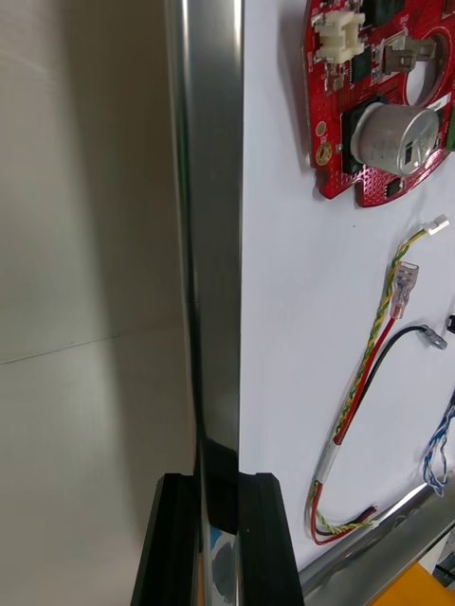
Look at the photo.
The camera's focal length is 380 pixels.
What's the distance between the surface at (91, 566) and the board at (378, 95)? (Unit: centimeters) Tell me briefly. Around 22.4 centimetres, point to point.
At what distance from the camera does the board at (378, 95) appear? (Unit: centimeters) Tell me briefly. It's about 13.0 centimetres away.
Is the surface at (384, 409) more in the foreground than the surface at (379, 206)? nope
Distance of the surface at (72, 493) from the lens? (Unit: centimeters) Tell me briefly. Around 14.2 centimetres.
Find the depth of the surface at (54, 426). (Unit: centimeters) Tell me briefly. Somewhere near 12.6 centimetres.
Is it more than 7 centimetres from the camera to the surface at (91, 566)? yep
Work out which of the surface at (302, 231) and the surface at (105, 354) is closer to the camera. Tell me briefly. The surface at (105, 354) is closest.
